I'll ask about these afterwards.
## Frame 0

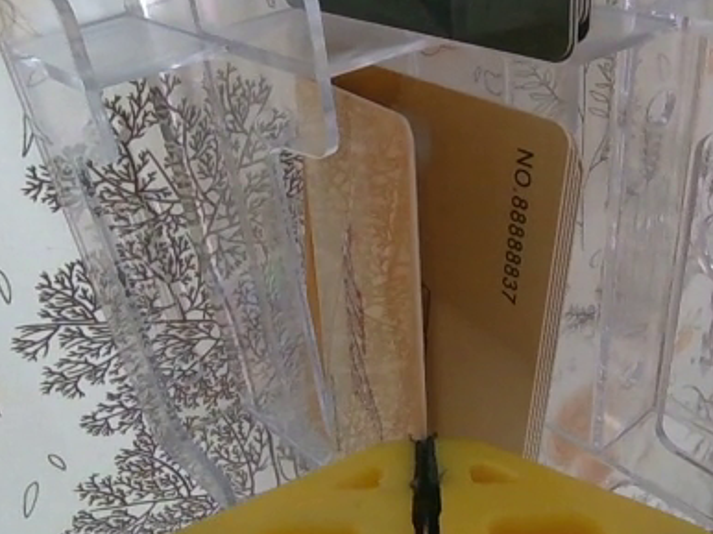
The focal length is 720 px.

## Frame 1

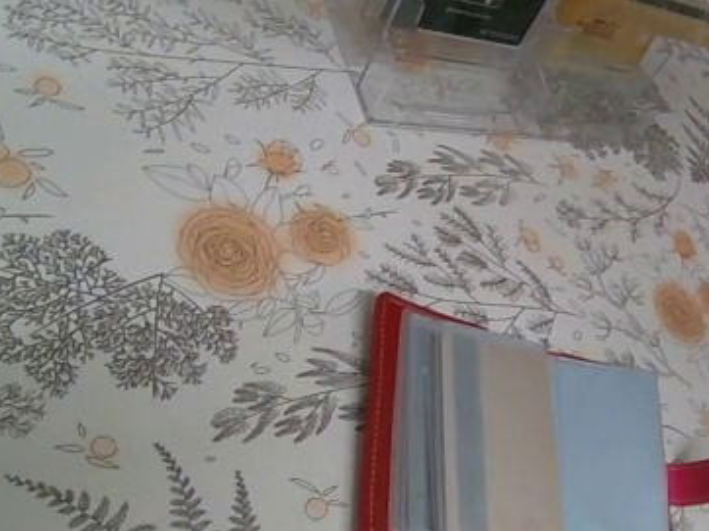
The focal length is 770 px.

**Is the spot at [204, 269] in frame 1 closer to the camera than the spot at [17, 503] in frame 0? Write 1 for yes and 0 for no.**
0

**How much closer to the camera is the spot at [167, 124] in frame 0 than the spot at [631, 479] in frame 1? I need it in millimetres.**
177 millimetres

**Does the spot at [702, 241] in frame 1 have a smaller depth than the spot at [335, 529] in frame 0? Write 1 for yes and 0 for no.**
0

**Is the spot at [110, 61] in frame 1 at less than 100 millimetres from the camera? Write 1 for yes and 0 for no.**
0

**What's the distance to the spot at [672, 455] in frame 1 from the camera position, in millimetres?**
360 millimetres

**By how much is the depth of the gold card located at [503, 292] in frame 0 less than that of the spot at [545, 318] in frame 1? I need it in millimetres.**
252 millimetres

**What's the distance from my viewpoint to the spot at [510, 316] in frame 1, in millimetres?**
356 millimetres

